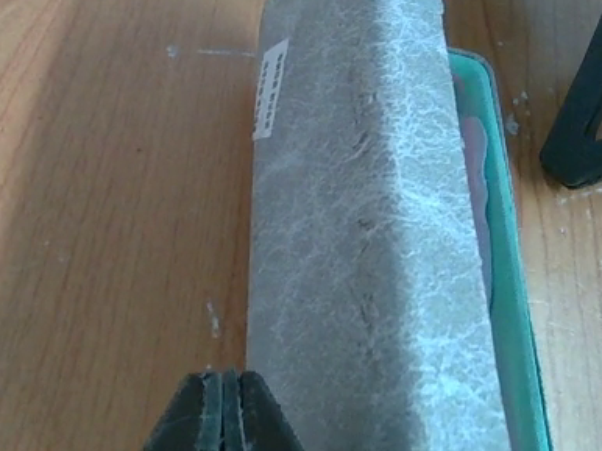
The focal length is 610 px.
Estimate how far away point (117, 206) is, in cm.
17.5
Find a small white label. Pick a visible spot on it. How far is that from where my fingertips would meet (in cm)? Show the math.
Where the fingertips would meet: at (221, 411), depth ≈ 9.5 cm
Small white label: at (272, 67), depth ≈ 15.9 cm
Forward = object depth - fingertip depth = 15.9 - 9.5 = 6.4 cm
Right of the fingertips ≈ 1.4 cm
Down from the fingertips ≈ -6.6 cm
Distance = sqrt(forward^2 + right^2 + down^2) = sqrt(6.4^2 + 1.4^2 + (-6.6)^2) = 9.3 cm
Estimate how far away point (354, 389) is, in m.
0.09
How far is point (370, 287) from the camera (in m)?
0.09
